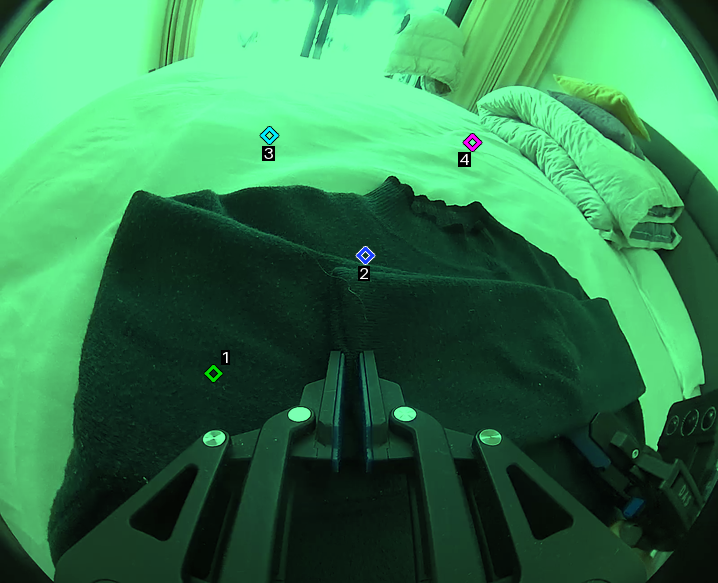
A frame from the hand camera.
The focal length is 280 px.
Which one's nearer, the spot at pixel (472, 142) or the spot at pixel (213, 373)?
The spot at pixel (213, 373)

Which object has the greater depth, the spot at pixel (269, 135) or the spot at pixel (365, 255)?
The spot at pixel (269, 135)

